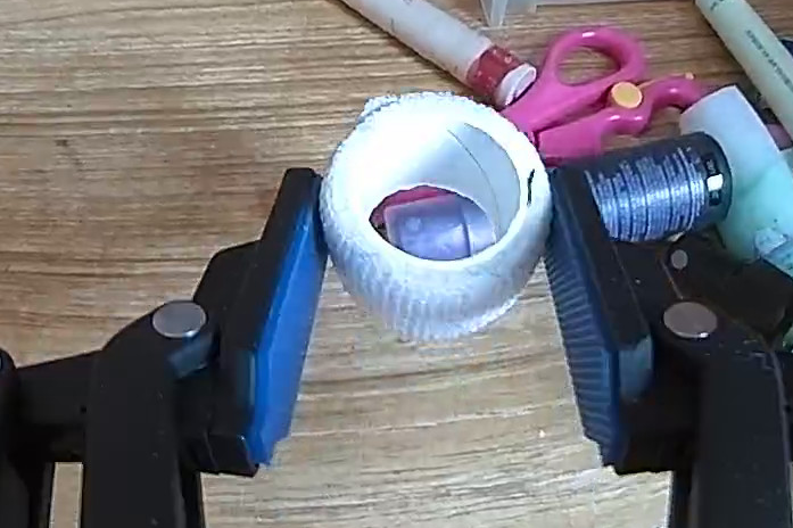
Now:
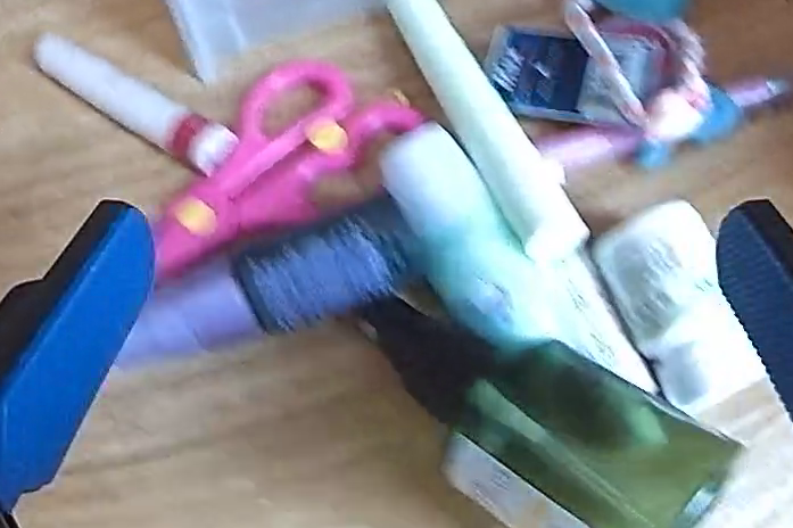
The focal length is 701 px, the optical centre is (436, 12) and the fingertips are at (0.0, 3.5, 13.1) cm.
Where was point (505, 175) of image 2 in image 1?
out of view
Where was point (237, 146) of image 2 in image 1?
[535, 86]
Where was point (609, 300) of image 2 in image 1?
out of view
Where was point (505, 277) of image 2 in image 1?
out of view
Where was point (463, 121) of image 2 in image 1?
[775, 89]
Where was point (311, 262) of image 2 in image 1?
[645, 185]
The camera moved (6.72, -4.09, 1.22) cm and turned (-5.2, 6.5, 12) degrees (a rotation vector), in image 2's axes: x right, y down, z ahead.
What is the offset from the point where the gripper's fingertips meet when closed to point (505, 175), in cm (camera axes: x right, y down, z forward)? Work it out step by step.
Match in image 1: out of view, so can't triangulate
Estimated depth ≈ 17.5 cm
Right of the camera ≈ 1.8 cm
Down from the camera ≈ 4.2 cm
Offset = (right, down, depth) - fingertips = (1.8, 4.2, 17.5) - (0.0, 3.5, 13.1) = (1.8, 0.7, 4.4) cm
Between the fingers? no
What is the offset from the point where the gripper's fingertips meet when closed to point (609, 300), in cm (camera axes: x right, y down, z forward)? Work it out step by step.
Match in image 1: out of view, so can't triangulate
Estimated depth ≈ 16.1 cm
Right of the camera ≈ 4.3 cm
Down from the camera ≈ 7.2 cm
Offset = (right, down, depth) - fingertips = (4.3, 7.2, 16.1) - (0.0, 3.5, 13.1) = (4.3, 3.7, 3.0) cm
Between the fingers? no
